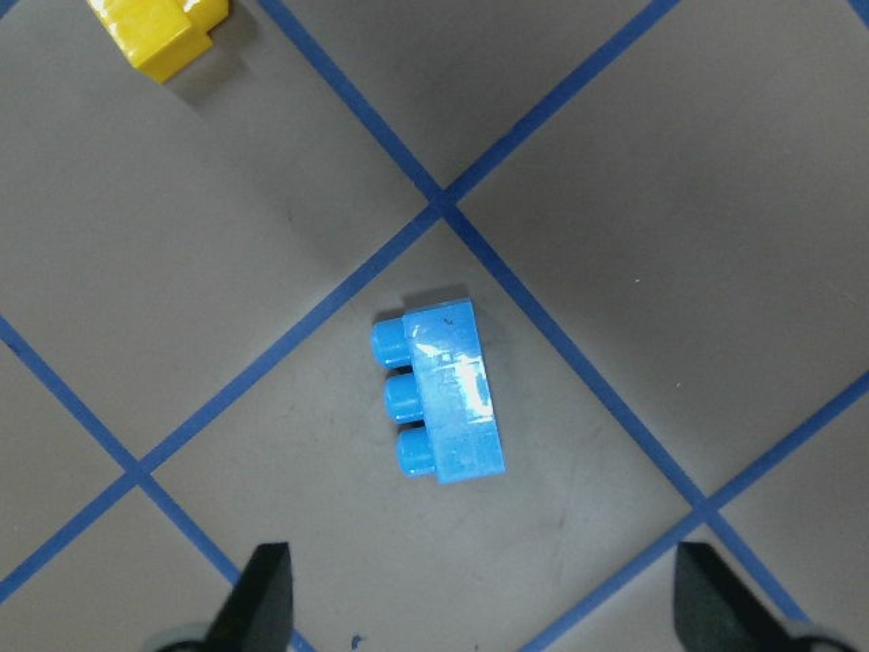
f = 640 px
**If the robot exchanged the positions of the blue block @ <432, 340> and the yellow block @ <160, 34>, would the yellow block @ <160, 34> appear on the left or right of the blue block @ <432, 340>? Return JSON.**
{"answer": "right"}

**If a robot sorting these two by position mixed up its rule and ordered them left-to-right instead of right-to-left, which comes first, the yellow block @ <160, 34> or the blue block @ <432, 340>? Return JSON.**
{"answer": "the yellow block"}

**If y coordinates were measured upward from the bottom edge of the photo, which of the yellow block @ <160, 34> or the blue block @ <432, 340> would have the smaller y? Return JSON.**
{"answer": "the blue block"}

